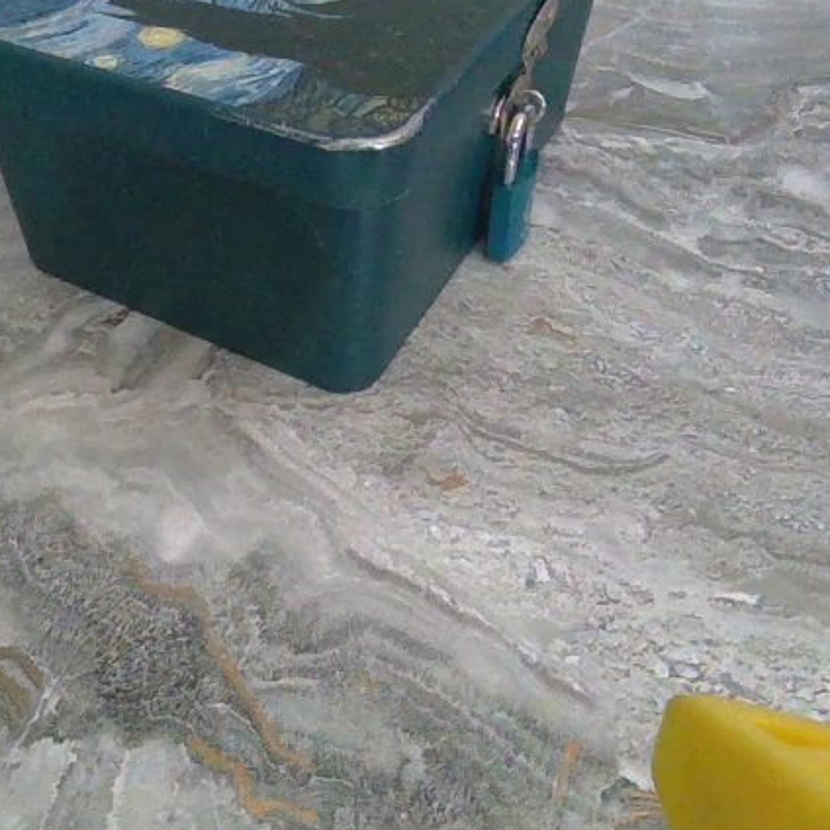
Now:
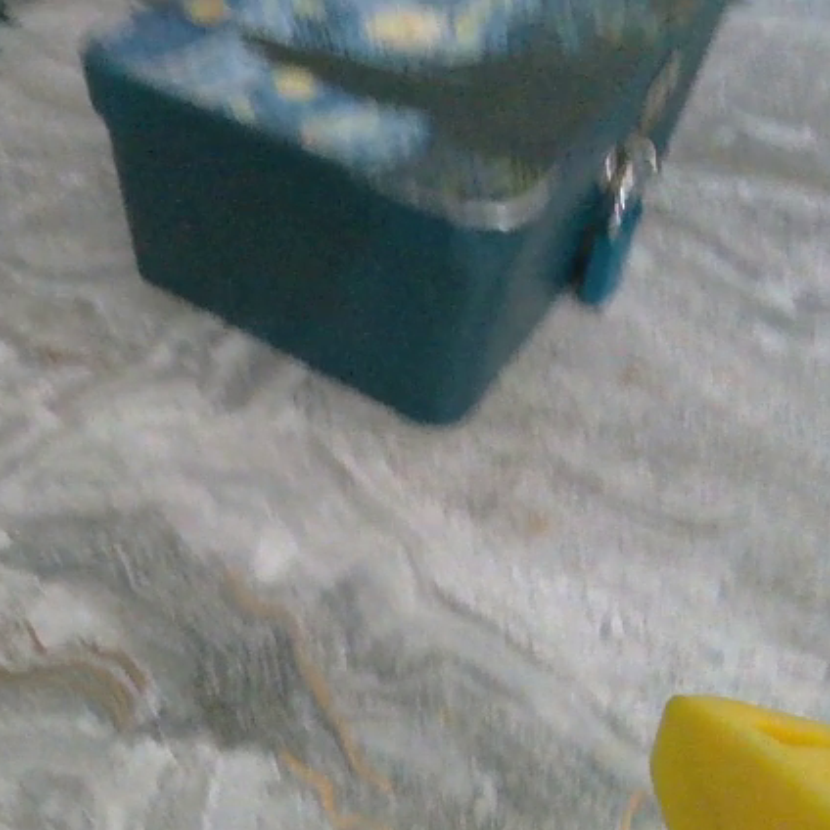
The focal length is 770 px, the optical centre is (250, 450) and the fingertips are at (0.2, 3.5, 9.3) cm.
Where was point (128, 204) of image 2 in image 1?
[9, 187]
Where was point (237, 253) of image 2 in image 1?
[121, 222]
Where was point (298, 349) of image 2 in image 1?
[197, 323]
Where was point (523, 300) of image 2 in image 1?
[423, 251]
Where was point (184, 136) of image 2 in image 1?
[48, 97]
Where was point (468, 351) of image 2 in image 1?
[366, 300]
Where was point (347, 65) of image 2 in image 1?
[215, 12]
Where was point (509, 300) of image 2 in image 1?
[404, 246]
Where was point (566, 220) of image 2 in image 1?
[458, 164]
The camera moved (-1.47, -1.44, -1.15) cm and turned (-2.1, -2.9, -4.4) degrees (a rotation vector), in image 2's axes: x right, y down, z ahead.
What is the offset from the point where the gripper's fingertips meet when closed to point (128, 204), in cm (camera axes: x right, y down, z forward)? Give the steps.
Same point in image 1: (9, 187)
Lens distortion: small
Corrected for the turn = (9, 187) rotated by (2.1, 2.9, 4.4) degrees = (70, 143)
Disparity in y = 143 - 204 = -61 px
Pixels from centre = 143 - 450 = -307 px
Depth = (focal length × move down - pixels from centre × move ahead) / disparity = (770 × (-1.44) - (-307) × (-1.15)) / (-61) = (-1108.8 - 353.05) / (-61) = -1461.85 / (-61) = 24.0 cm
Right of the camera = (x - centre x) × depth / focal length = (128 - 250) × 24.0 / 770 = -3.8 cm
Down from the camera = (y - centre y) × depth / focal length = (204 - 450) × 24.0 / 770 = -7.7 cm
Offset = (right, down, depth) - fingertips = (-3.8, -7.7, 24.0) - (0.2, 3.5, 9.3) = (-4.0, -11.2, 14.7) cm
Between the fingers? no
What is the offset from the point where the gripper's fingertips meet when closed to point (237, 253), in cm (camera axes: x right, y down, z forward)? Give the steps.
Same point in image 1: (121, 222)
Lens distortion: small
Corrected for the turn = (121, 222) rotated by (2.1, 2.9, 4.4) degrees = (178, 185)
Disparity in y = 185 - 253 = -68 px
Pixels from centre = 185 - 450 = -265 px
Depth = (focal length × move down - pixels from centre × move ahead) / disparity = (770 × (-1.44) - (-265) × (-1.15)) / (-68) = (-1108.8 - 304.75) / (-68) = -1413.55 / (-68) = 20.8 cm
Right of the camera = (x - centre x) × depth / focal length = (237 - 250) × 20.8 / 770 = -0.4 cm
Down from the camera = (y - centre y) × depth / focal length = (253 - 450) × 20.8 / 770 = -5.3 cm
Offset = (right, down, depth) - fingertips = (-0.4, -5.3, 20.8) - (0.2, 3.5, 9.3) = (-0.6, -8.8, 11.5) cm
Between the fingers? no
